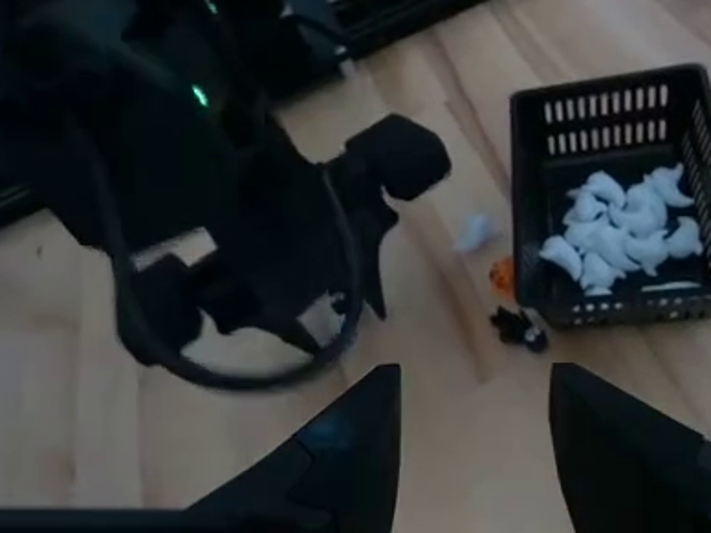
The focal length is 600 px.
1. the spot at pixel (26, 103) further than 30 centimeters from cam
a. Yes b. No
b.
